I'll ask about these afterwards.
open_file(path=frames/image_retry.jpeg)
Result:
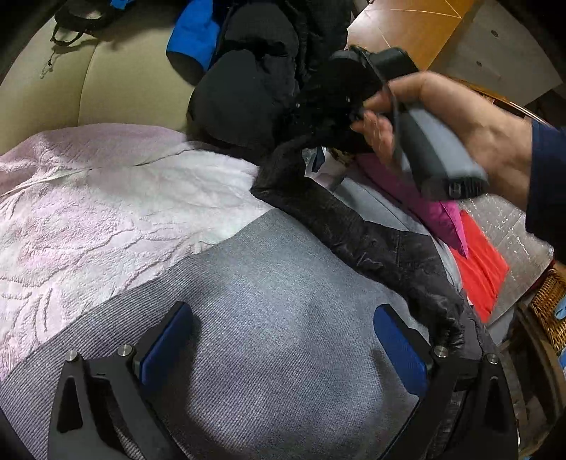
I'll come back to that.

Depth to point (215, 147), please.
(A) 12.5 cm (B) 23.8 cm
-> B
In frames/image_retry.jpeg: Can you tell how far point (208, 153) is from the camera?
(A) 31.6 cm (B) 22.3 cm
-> B
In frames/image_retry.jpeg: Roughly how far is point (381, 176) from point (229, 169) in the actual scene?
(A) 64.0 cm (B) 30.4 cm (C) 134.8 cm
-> B
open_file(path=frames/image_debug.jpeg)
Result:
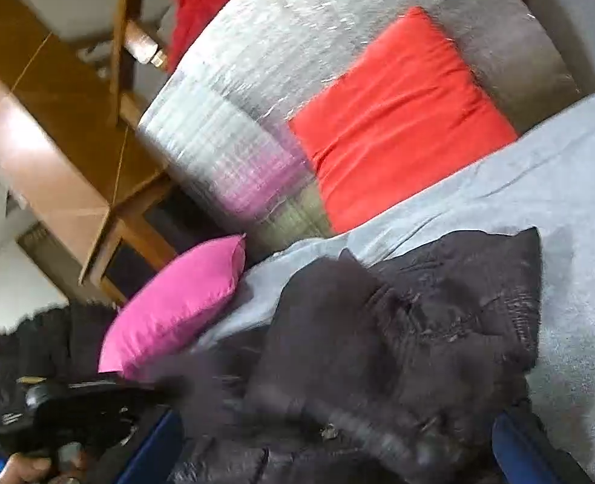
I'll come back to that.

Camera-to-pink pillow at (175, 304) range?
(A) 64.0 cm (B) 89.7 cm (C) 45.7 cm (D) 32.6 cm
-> A
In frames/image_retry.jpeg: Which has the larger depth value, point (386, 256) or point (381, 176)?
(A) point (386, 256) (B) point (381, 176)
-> B
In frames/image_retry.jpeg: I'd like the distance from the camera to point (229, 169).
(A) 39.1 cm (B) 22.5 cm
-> B
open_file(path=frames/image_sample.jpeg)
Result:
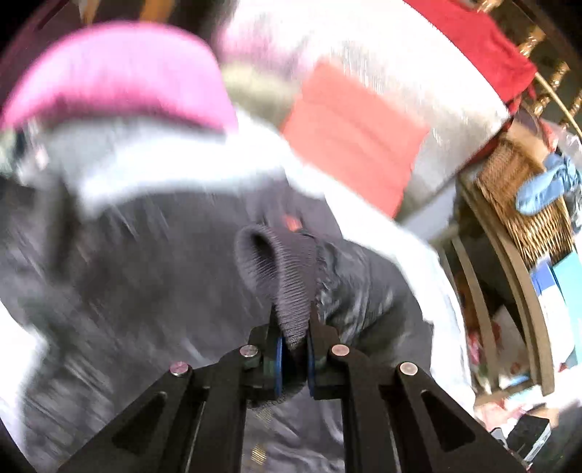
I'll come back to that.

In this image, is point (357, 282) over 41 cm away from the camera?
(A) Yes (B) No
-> B
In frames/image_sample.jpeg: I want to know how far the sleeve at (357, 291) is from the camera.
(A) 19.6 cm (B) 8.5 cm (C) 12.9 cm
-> A
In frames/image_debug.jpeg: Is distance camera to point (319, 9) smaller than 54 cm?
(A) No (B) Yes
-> A
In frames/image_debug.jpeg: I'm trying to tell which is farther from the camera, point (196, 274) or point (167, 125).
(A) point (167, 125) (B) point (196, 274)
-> A
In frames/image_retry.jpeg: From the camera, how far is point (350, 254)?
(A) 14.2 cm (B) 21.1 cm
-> B
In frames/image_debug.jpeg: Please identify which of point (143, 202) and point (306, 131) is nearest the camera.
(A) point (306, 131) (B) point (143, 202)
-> A
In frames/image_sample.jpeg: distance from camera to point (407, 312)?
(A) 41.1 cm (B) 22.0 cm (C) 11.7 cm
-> B
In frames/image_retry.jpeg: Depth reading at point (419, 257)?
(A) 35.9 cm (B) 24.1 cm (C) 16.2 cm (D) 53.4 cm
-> B
